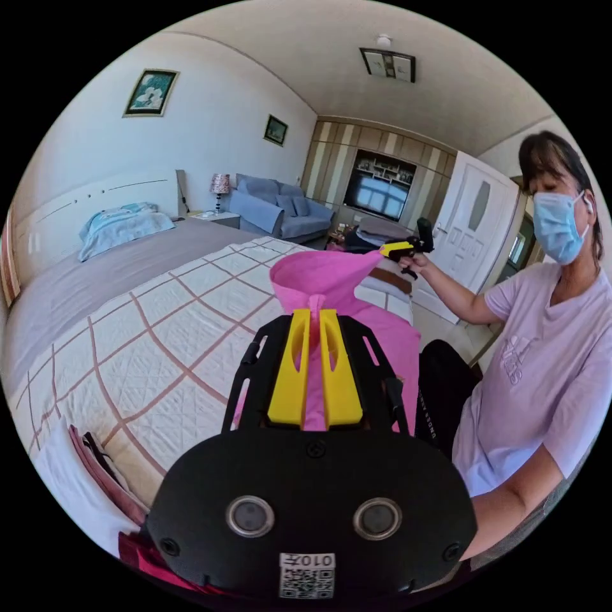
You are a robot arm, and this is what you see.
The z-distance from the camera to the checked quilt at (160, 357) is 0.3 m.
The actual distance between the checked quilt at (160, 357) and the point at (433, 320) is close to 2.7 m.
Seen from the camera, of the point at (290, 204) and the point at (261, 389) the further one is the point at (290, 204).
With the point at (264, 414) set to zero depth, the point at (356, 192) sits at 3.3 m.
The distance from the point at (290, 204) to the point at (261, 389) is 3.3 m.
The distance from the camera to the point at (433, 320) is 2.1 m.
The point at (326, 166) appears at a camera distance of 3.1 m.
